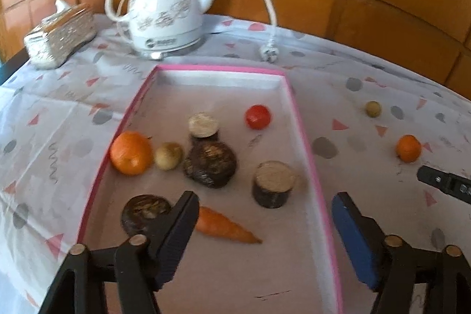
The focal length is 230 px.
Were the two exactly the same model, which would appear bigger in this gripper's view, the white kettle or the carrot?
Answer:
the carrot
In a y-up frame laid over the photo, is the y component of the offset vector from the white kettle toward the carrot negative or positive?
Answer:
negative
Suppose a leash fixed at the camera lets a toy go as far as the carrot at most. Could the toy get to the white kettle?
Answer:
no
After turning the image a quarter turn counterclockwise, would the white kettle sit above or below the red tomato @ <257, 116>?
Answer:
below
